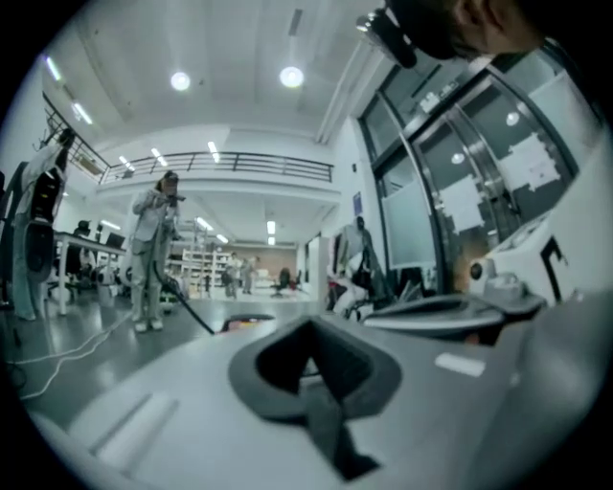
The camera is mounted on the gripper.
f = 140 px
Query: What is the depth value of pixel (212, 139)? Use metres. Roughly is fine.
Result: Depth: 2.7 m.
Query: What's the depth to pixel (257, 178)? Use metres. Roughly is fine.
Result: I'd say 2.8 m.
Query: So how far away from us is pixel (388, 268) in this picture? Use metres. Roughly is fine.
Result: Roughly 2.2 m from the viewpoint.
